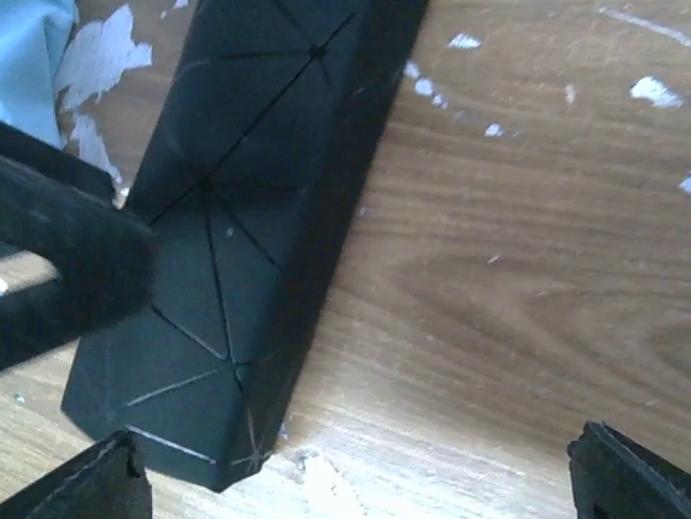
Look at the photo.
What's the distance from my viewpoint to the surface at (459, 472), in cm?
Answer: 14.4 centimeters
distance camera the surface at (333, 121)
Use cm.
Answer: 13.2 centimeters
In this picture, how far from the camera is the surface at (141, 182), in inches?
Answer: 5.6 inches
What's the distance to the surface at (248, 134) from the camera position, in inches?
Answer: 5.3 inches
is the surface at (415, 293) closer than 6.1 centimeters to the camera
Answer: no
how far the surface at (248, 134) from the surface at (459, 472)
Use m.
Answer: 0.102 meters
